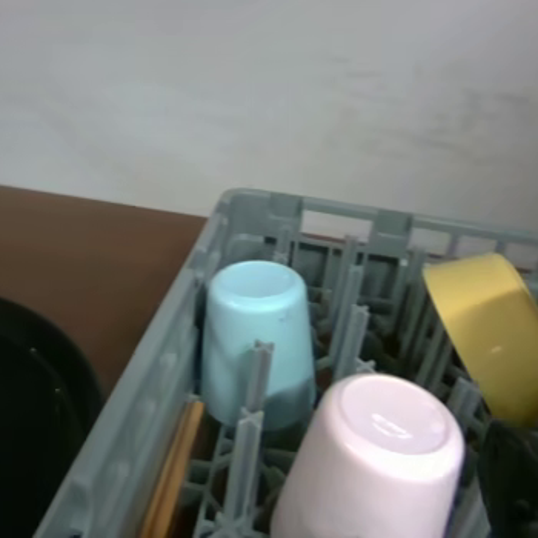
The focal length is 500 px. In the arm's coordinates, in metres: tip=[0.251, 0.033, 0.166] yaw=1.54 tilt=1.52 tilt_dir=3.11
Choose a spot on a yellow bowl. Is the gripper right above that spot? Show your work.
Yellow bowl: pixel (501, 335)
Spot straight below the gripper: below the picture
Error right in the picture ≈ 0.156 m
Error up in the picture ≈ 0.158 m
Picture right, in the arm's axes = (cos(yaw), sin(yaw)) = (cos(1.54), sin(1.54)) = (0.031, 1.000)
Picture up, in the arm's axes = (-sin(yaw), cos(yaw)) = (-1.000, 0.031)
Move = error right * picture right + error up * picture up = 0.156 * (0.031, 1.000) + 0.158 * (-1.000, 0.031) = (-0.153, 0.161) m
Goal = tip + move = (0.251, 0.033) + (-0.153, 0.161) = (0.098, 0.194) m
Distance to move = sqrt((-0.153)^2 + 0.161^2) = 0.222 m
Lined up (within 0.02 m)? 0.222 >= 0.02, so no
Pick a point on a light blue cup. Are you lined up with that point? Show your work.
Light blue cup: pixel (255, 298)
Spot straight below the gripper: below the picture
Error right in the picture ≈ 0.019 m
Error up in the picture ≈ 0.168 m
Picture right, in the arm's axes = (cos(yaw), sin(yaw)) = (cos(1.54), sin(1.54)) = (0.031, 1.000)
Picture up, in the arm's axes = (-sin(yaw), cos(yaw)) = (-1.000, 0.031)
Move = error right * picture right + error up * picture up = 0.019 * (0.031, 1.000) + 0.168 * (-1.000, 0.031) = (-0.167, 0.024) m
Goal = tip + move = (0.251, 0.033) + (-0.167, 0.024) = (0.084, 0.057) m
Distance to move = sqrt((-0.167)^2 + 0.024^2) = 0.169 m
Lined up (within 0.02 m)? 0.169 >= 0.02, so no
